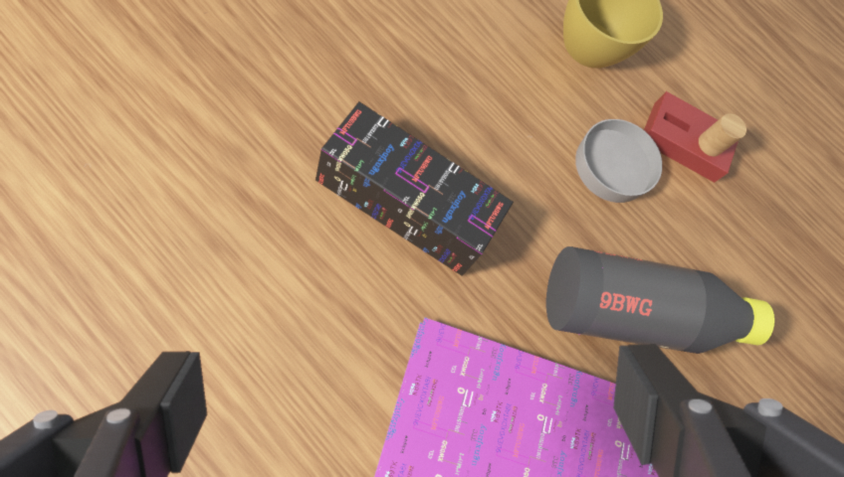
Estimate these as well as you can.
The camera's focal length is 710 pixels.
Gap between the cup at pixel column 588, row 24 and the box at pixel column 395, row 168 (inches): 6.0
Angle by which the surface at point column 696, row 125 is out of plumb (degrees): 90
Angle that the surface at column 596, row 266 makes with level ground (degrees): 17
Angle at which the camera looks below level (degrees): 65
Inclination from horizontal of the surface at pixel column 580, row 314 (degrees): 52
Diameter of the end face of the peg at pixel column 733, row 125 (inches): 0.8
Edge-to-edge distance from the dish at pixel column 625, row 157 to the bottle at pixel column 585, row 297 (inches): 2.2
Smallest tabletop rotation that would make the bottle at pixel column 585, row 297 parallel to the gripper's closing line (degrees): 7
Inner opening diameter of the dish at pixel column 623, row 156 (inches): 2.3
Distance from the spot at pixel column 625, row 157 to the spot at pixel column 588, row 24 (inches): 4.0
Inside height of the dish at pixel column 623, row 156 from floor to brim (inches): 0.5
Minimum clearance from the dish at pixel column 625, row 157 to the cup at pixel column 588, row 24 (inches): 1.8
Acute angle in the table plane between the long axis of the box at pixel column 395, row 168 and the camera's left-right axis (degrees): 31
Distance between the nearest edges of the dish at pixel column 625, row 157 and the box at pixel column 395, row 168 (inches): 3.2
